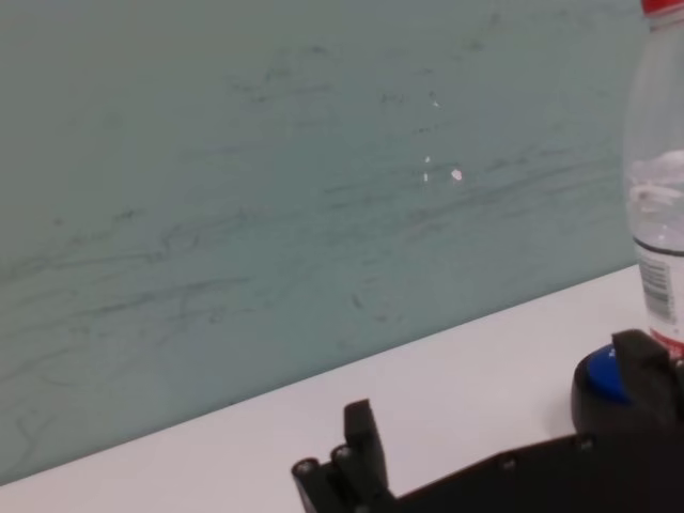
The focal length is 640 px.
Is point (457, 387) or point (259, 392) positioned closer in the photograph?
point (457, 387)

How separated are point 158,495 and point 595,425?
0.26 m

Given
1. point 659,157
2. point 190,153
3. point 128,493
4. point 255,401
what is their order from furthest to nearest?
1. point 255,401
2. point 190,153
3. point 128,493
4. point 659,157

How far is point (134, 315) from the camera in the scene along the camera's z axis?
471 mm

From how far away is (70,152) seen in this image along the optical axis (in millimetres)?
436

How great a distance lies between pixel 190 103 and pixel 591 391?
318 mm

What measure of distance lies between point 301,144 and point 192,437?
22.8 cm

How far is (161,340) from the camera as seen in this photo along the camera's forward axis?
0.48 meters

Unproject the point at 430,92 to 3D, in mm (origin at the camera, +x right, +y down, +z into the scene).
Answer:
(62, -136, 497)

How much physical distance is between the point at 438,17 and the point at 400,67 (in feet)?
0.15

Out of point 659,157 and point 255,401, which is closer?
point 659,157

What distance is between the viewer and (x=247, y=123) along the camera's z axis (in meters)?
0.46

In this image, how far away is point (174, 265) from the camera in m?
0.47

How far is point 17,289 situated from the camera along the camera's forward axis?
1.460 ft

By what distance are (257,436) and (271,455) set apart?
0.03 m

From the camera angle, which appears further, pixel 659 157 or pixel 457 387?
pixel 457 387

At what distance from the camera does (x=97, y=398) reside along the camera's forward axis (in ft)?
1.56

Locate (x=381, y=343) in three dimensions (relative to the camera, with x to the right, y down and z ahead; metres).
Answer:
(0.026, 0.062, 0.531)

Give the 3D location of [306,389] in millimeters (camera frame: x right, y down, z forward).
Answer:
(-34, 93, 495)

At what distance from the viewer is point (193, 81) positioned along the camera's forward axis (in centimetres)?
44.8

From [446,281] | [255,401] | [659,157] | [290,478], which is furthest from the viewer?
[446,281]

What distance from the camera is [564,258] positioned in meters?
0.56

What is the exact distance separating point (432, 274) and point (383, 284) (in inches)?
1.70
